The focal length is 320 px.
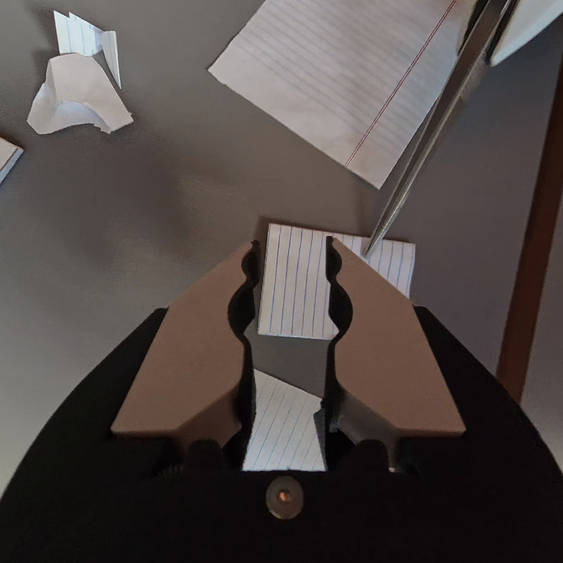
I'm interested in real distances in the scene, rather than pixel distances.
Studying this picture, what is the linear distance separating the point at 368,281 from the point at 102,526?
0.09m

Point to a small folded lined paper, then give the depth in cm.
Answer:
(297, 287), 19.1 cm

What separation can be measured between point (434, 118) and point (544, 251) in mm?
126

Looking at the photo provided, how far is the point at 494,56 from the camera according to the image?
14.7cm

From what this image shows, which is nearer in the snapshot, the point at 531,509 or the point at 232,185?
the point at 531,509

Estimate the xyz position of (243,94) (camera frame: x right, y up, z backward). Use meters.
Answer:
(-0.022, 0.114, -0.194)

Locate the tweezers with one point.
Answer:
(423, 137)

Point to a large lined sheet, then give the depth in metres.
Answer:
[348, 61], 0.202 metres

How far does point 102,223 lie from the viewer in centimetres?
18.2

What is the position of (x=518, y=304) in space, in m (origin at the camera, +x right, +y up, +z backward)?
(0.155, -0.014, -0.205)

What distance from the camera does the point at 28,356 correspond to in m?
0.17

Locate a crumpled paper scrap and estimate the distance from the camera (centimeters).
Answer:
(81, 95), 17.8 centimeters

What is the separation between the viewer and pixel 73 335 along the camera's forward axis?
0.580 ft

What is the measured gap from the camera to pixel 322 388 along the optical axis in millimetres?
188

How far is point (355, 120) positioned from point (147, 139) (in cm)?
12.6

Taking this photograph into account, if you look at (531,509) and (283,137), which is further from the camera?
(283,137)

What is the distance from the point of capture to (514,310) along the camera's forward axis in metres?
0.20

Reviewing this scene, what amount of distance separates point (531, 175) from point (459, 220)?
63 mm

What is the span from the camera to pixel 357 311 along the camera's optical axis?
9.2 centimetres

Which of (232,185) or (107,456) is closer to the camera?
(107,456)

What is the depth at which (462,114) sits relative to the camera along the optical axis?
0.21 metres
